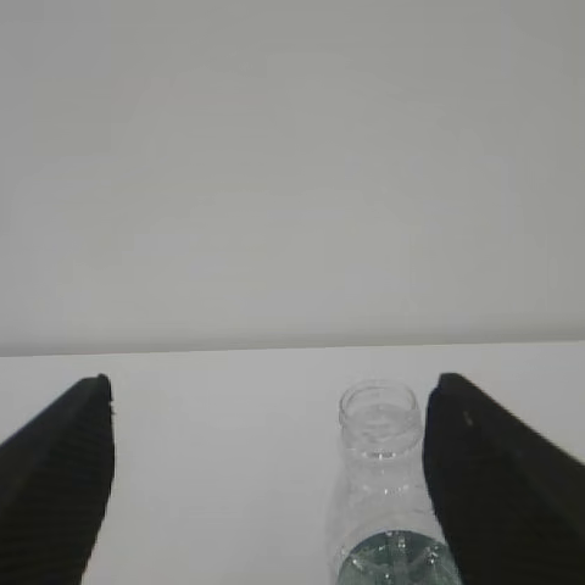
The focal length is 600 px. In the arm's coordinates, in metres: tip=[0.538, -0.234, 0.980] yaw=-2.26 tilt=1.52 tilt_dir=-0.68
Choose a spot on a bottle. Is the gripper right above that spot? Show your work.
Bottle: pixel (386, 553)
Where the gripper would land: below the image
Error right in the image ≈ 0.028 m
Error up in the image ≈ 0.054 m
Image right, in the arm's axes = (cos(yaw), sin(yaw)) = (cos(-2.26), sin(-2.26)) = (-0.636, -0.772)
Image up, in the arm's axes = (-sin(yaw), cos(yaw)) = (0.772, -0.636)
Move = error right × image right + error up × image up = 0.028 × (-0.636, -0.772) + 0.054 × (0.772, -0.636) = (0.024, -0.056) m
New position = tip + move = (0.538, -0.234) + (0.024, -0.056) = (0.562, -0.290) m
Distance to move = √(0.024² + (-0.056)²) = 0.061 m
Lined up (within 0.02 m)? 0.061 ≥ 0.02, so no
